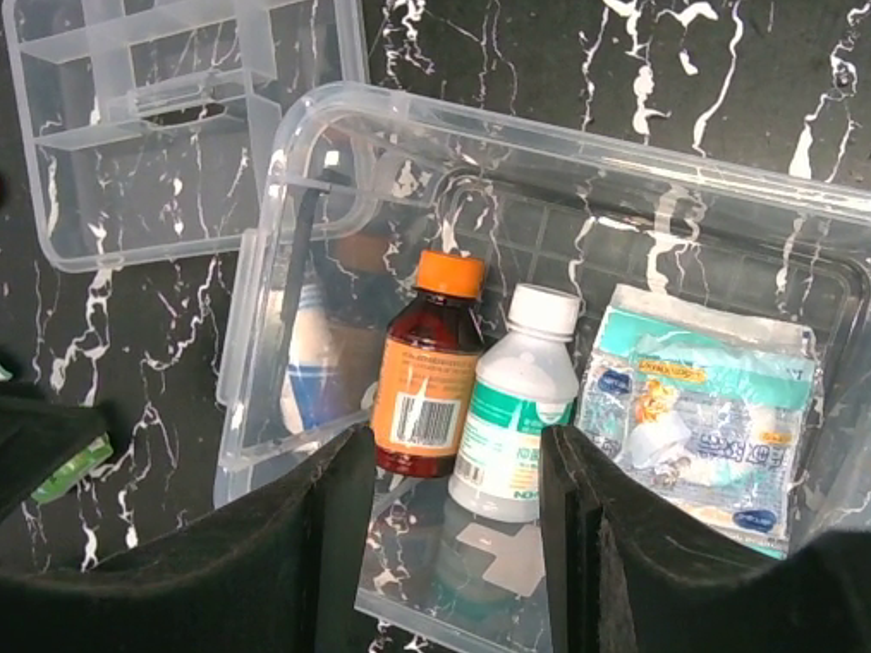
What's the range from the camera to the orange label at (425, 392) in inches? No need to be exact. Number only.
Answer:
12
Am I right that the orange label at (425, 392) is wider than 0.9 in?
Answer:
Yep.
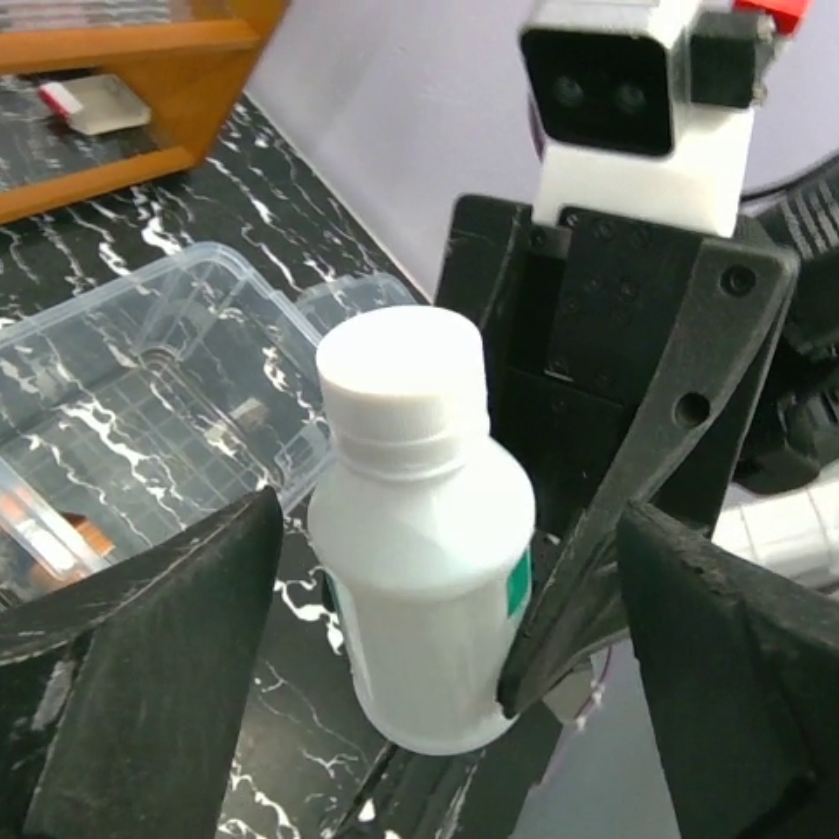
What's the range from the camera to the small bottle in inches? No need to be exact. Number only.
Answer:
5
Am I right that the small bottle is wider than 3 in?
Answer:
Nope.
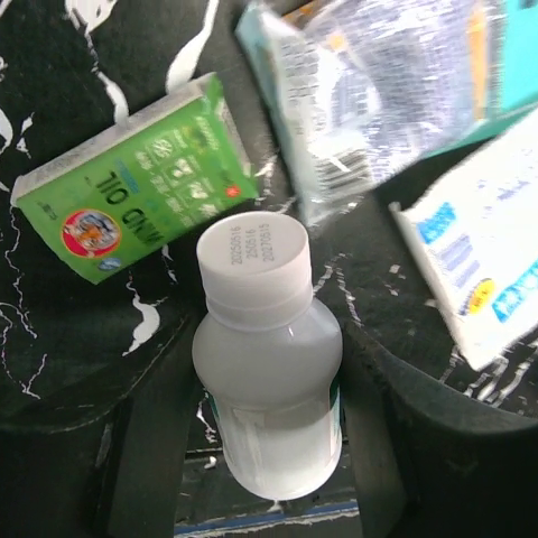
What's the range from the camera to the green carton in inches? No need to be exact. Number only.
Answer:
4
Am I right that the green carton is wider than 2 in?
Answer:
Nope.
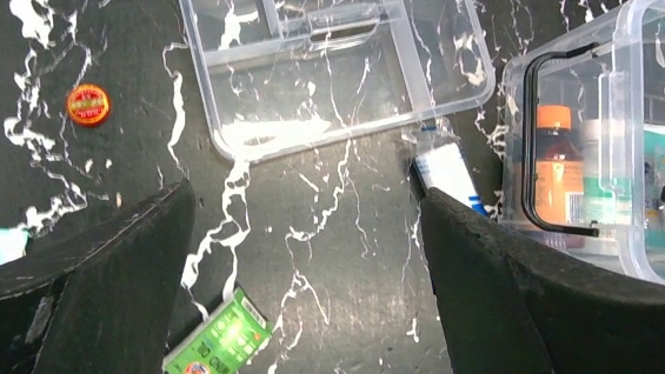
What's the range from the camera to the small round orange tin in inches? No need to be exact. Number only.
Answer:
11
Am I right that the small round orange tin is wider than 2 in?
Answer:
Nope.
